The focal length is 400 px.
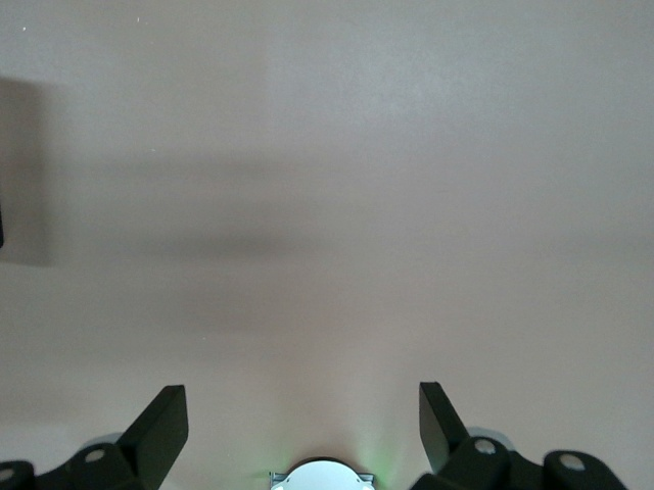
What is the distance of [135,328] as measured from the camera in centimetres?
61.3

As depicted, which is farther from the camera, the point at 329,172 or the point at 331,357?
the point at 331,357

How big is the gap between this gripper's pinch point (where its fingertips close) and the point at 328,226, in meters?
0.412

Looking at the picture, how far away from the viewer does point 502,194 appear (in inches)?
21.87

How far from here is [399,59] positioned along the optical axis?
0.498 metres

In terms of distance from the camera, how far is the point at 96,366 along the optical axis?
0.635m

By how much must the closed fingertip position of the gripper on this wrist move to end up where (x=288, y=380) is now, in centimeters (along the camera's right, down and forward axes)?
(-5.6, 16.0, 48.4)

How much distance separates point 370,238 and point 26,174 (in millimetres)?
484

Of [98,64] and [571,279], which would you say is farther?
[571,279]

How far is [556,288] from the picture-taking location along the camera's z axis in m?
0.603

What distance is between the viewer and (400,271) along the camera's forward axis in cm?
59.0

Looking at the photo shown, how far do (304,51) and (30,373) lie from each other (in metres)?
0.656

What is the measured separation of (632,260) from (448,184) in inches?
12.32

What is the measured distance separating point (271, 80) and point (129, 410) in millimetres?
582

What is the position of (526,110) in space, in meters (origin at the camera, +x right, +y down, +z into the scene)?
(0.261, -0.180, 0.520)

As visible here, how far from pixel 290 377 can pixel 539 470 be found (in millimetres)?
580

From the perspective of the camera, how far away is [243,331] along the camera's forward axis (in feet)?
2.027

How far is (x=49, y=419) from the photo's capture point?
2.189 feet

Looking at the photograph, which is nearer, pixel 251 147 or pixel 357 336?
pixel 251 147

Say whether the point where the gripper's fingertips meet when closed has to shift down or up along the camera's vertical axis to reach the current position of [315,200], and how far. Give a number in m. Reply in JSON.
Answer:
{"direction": "up", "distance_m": 0.124}

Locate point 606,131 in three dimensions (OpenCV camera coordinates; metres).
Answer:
(0.374, -0.156, 0.530)

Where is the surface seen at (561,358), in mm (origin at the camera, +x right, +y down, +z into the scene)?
(381, 185, 644)

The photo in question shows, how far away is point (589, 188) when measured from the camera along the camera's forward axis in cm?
55.5

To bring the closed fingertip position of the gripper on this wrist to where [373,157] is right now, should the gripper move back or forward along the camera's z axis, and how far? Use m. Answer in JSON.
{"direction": "forward", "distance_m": 0.373}

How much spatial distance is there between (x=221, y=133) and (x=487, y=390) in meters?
0.585
